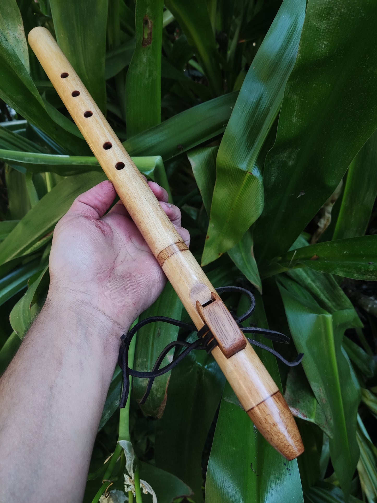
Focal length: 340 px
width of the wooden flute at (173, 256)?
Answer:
27 millimetres
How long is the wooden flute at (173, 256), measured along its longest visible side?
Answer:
443 millimetres
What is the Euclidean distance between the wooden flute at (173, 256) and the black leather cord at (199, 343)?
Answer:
78 millimetres
